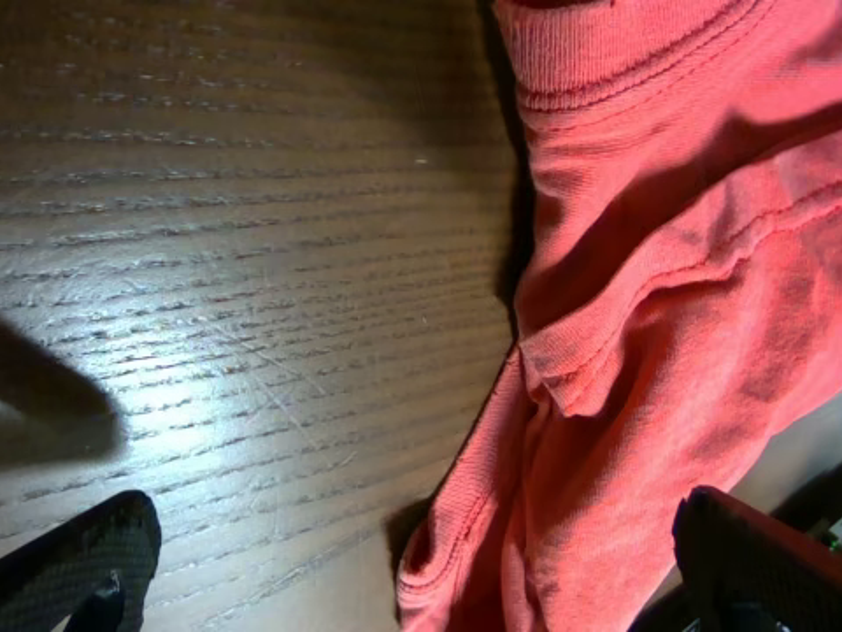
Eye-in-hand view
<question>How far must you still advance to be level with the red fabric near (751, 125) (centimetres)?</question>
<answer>7.0 cm in the pointing direction.</answer>
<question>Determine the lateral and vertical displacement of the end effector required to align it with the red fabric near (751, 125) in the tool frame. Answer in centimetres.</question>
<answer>Move the gripper 8.0 cm to the right and 5.4 cm up.</answer>
